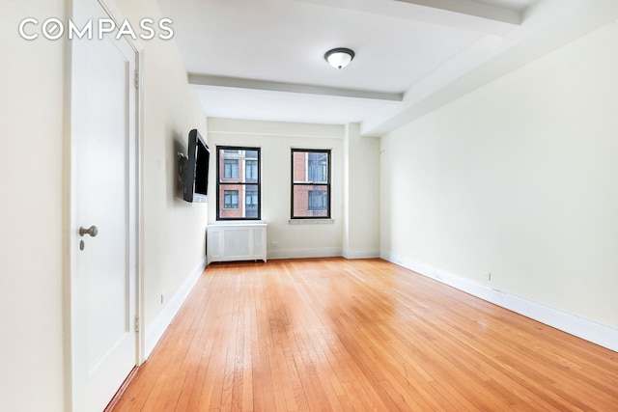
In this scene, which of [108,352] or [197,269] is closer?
[108,352]

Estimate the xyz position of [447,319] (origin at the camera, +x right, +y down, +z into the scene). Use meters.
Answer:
(1.38, 1.14, 2.82)

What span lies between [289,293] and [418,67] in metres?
3.29

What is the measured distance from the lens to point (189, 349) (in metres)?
2.23

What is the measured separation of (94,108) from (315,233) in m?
4.97

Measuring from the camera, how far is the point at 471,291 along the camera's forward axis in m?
3.60

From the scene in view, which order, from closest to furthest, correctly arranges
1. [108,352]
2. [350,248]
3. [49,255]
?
[49,255] < [108,352] < [350,248]

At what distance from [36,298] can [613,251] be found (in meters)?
3.68

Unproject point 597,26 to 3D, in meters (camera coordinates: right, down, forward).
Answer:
(2.36, -1.47, 2.31)

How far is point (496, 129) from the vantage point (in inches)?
130

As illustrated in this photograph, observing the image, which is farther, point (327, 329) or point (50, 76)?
point (327, 329)

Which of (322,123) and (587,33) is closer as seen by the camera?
(587,33)

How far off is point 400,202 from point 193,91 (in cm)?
396

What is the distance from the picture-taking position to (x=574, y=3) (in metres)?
2.09

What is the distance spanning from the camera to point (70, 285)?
124cm

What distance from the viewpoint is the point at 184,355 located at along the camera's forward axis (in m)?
2.14

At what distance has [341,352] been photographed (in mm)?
2182

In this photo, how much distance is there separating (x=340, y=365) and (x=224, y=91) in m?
3.72

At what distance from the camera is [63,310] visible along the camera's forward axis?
3.97 ft

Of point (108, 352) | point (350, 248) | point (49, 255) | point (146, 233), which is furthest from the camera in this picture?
point (350, 248)

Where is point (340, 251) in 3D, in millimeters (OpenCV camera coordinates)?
(692, 1000, 6230)

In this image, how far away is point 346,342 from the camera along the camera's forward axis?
2.35m

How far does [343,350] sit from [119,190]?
195cm
